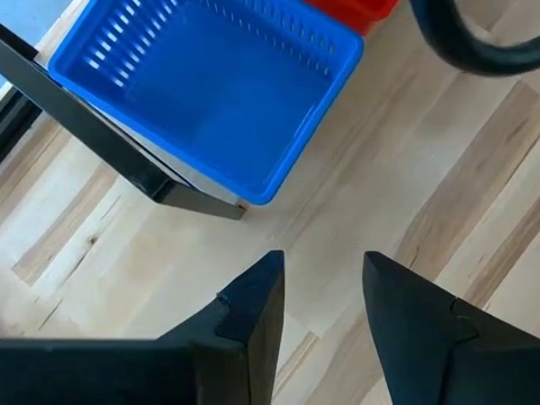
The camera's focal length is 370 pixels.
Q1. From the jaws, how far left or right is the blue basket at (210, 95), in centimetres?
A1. Looks like 7.5 centimetres left.

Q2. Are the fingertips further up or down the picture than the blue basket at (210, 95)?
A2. The fingertips are further down in the picture.

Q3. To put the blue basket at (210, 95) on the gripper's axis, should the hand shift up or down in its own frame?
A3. Go up.

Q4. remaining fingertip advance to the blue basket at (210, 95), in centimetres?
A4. 18.5 centimetres from the fingertips.

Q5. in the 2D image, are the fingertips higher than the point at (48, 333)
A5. Yes.

